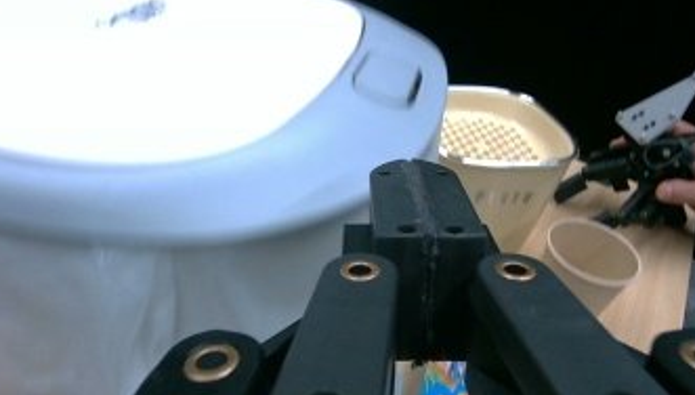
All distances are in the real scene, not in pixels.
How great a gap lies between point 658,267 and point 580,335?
1.647 ft

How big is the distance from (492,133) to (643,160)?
6.54 inches

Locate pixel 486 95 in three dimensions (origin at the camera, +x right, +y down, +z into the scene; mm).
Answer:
(142, -104, 462)

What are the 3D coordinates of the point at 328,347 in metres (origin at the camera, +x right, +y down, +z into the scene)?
(-0.002, 0.019, 0.058)

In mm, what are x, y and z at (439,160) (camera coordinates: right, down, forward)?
(74, -29, 359)

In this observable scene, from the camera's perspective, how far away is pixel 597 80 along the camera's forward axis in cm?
84.2

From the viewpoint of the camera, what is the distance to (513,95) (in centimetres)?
45.9

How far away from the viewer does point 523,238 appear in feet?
1.396

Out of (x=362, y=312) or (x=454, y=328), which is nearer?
(x=362, y=312)

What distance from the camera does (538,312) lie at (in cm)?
6.3

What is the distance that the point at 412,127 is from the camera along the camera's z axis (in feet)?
0.491

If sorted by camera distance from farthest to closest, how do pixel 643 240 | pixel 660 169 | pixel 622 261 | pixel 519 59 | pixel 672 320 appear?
1. pixel 519 59
2. pixel 643 240
3. pixel 660 169
4. pixel 672 320
5. pixel 622 261

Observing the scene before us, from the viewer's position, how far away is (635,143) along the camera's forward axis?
0.458 m

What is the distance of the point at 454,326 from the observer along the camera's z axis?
0.282 feet

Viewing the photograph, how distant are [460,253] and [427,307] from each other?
0.041 feet

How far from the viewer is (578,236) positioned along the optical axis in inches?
14.94

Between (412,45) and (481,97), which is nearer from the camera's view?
(412,45)

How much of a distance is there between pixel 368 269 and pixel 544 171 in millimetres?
321

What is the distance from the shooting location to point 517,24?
3.029ft

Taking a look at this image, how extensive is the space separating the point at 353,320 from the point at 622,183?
54.2 cm

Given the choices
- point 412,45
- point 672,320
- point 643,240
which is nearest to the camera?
point 412,45

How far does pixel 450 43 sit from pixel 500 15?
13.4 centimetres

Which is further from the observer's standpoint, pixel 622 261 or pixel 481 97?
pixel 481 97
